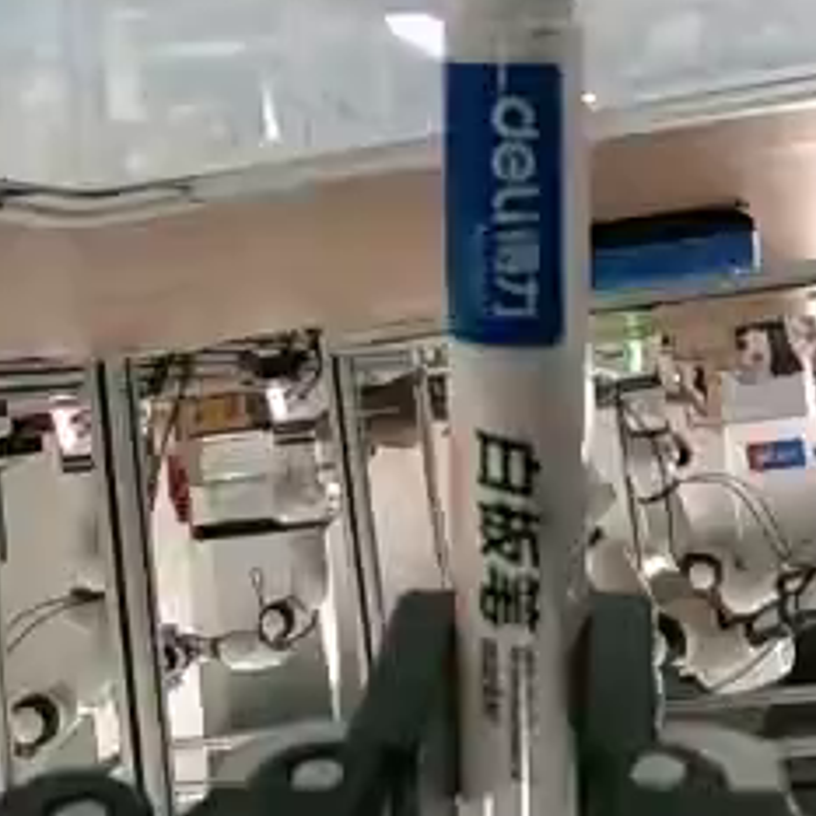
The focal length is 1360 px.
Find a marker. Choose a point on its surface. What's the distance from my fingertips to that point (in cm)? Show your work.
Where the fingertips would meet: at (529, 663), depth ≈ 15.6 cm
Marker: at (513, 29), depth ≈ 12.6 cm
Forward = object depth − fingertip depth = 12.6 − 15.6 = -3.0 cm
Right of the fingertips ≈ 0.0 cm
Down from the fingertips ≈ -6.9 cm
Straight-line distance = √(forward² + right² + down²) = √((-3.0)² + 0.0² + (-6.9)²) = 7.5 cm
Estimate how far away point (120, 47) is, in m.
0.244
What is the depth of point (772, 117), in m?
0.454
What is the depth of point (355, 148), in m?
0.363
